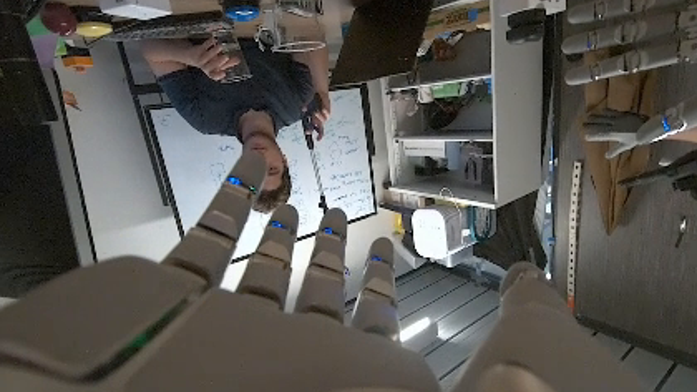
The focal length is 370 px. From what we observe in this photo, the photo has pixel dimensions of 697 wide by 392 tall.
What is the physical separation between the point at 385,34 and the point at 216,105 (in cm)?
72.3

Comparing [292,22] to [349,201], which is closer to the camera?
[292,22]

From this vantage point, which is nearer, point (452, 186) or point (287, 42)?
point (287, 42)

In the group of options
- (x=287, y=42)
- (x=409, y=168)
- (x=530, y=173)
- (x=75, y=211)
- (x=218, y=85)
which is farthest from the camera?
(x=409, y=168)

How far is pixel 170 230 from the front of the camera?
213.4 cm

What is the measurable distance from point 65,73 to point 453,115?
2.005 metres

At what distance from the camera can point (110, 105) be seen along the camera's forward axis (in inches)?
77.85

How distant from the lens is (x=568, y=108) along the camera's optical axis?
182.3 centimetres

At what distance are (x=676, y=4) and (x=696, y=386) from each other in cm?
203.6

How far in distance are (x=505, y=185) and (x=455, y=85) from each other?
0.608 m

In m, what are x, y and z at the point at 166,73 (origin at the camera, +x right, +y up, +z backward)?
(-0.576, 0.358, -1.308)

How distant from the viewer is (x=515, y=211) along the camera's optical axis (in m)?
2.018

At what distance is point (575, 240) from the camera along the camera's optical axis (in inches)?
76.10

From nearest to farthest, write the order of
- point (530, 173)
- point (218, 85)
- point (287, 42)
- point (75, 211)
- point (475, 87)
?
point (75, 211)
point (287, 42)
point (218, 85)
point (530, 173)
point (475, 87)

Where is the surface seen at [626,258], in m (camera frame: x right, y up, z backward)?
(1.438, -0.294, -1.725)

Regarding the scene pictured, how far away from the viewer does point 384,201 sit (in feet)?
8.592

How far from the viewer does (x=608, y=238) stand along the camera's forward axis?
1.790 m

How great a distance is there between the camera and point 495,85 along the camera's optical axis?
1688mm

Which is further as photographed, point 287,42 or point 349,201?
point 349,201

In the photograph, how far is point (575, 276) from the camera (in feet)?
6.522

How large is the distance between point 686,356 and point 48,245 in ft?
7.882

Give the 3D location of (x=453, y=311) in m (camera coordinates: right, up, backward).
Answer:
(0.712, -0.715, -2.343)

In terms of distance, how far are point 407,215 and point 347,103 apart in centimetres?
78.1
